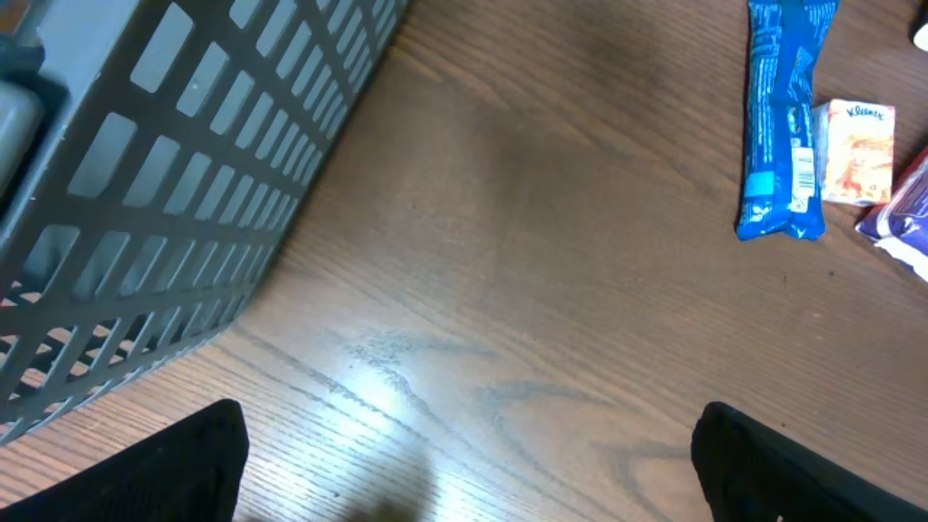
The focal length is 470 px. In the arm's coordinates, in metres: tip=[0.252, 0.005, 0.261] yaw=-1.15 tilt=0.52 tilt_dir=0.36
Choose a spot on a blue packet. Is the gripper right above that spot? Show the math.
Blue packet: at (790, 22)
Spot straight below the gripper: (453, 328)
Offset right in the picture: about 0.255 m
Offset up in the picture: about 0.237 m
Picture right, in the arm's axes = (cos(yaw), sin(yaw)) = (cos(-1.15), sin(-1.15)) = (0.408, -0.913)
Picture up, in the arm's axes = (-sin(yaw), cos(yaw)) = (0.913, 0.408)
Move = offset right * picture right + offset up * picture up = 0.255 * (0.408, -0.913) + 0.237 * (0.913, 0.408) = (0.320, -0.136) m
Goal = tip + move = (0.252, 0.005) + (0.320, -0.136) = (0.572, -0.131) m
Length of the move = sqrt(0.320^2 + (-0.136)^2) = 0.348 m
Lined up (within 0.02 m)? 0.348 >= 0.02, so no
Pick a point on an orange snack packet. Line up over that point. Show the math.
Orange snack packet: at (856, 125)
Spot straight below the gripper: (453, 328)
Offset right in the picture: about 0.301 m
Offset up in the picture: about 0.157 m
Picture right, in the arm's axes = (cos(yaw), sin(yaw)) = (cos(-1.15), sin(-1.15)) = (0.408, -0.913)
Picture up, in the arm's axes = (-sin(yaw), cos(yaw)) = (0.913, 0.408)
Move = offset right * picture right + offset up * picture up = 0.301 * (0.408, -0.913) + 0.157 * (0.913, 0.408) = (0.266, -0.211) m
Goal = tip + move = (0.252, 0.005) + (0.266, -0.211) = (0.518, -0.206) m
Length of the move = sqrt(0.266^2 + (-0.211)^2) = 0.340 m
Already lined up (within 0.02 m)? 0.340 >= 0.02, so no
